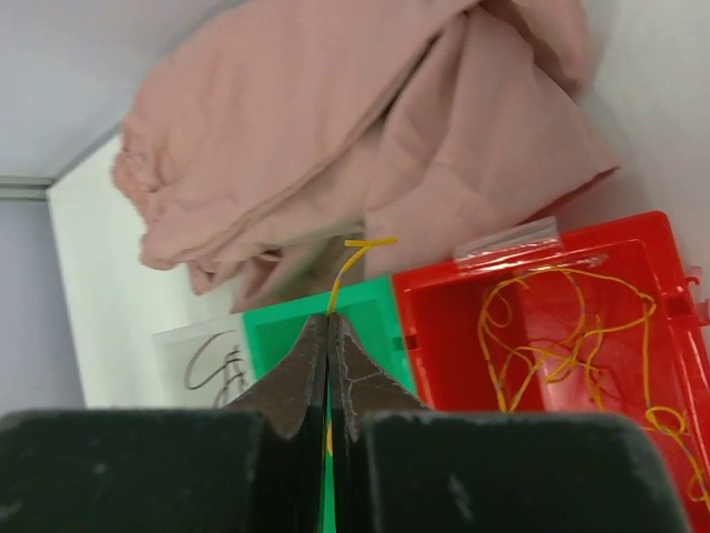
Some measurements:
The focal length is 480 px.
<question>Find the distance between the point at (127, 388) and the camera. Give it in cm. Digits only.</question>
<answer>58</answer>
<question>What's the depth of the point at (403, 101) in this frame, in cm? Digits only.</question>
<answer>25</answer>
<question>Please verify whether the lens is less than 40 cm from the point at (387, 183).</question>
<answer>yes</answer>
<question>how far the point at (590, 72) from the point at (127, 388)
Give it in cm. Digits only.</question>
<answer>58</answer>
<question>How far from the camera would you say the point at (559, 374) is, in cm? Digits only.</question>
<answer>27</answer>
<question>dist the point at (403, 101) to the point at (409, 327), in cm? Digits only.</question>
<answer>11</answer>
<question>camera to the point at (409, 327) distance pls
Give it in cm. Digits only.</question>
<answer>24</answer>
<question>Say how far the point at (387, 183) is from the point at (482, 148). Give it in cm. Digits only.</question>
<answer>5</answer>
